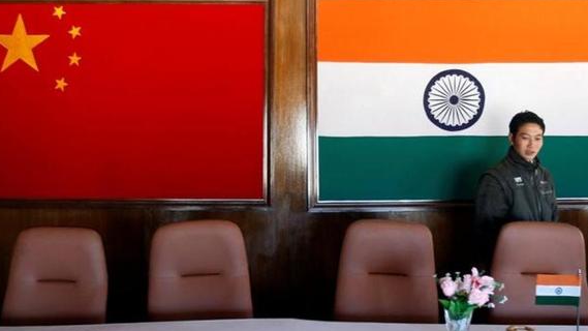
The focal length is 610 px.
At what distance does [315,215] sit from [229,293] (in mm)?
1091

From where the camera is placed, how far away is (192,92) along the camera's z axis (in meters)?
3.52

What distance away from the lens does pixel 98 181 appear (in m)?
3.51

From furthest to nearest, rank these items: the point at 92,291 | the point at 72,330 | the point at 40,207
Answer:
the point at 40,207 > the point at 92,291 > the point at 72,330

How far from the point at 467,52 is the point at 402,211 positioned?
101 centimetres

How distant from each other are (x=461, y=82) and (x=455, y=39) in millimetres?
252

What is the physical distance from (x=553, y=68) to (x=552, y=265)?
151cm

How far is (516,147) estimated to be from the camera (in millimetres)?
3181

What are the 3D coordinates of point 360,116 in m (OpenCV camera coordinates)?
(0.39, -0.29, 3.56)

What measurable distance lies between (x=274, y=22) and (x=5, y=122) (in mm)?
1674

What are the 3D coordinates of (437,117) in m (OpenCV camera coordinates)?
(0.84, -0.28, 3.57)

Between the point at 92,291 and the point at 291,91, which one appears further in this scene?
the point at 291,91

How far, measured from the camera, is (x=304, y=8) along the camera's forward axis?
139 inches

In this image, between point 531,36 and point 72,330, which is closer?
point 72,330

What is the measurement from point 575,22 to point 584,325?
1.94m

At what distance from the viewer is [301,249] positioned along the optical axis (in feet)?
11.7

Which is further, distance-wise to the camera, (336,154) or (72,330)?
(336,154)

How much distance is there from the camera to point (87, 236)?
2534 mm

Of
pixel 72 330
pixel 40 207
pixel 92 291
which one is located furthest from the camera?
pixel 40 207

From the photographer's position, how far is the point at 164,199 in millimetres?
3514

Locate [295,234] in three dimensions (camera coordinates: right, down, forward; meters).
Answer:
(0.01, 0.40, 3.55)

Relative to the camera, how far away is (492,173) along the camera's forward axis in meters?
3.14

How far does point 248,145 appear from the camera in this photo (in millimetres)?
3521
